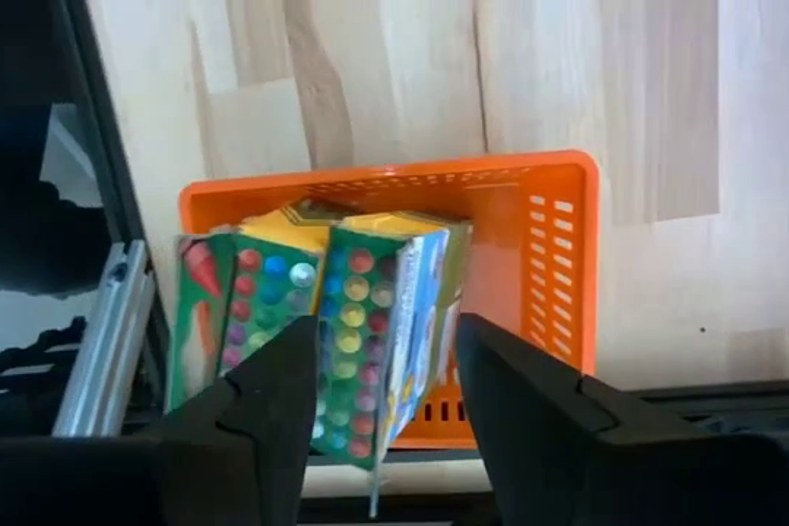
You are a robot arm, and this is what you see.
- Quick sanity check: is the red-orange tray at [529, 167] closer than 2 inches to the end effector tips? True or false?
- False.
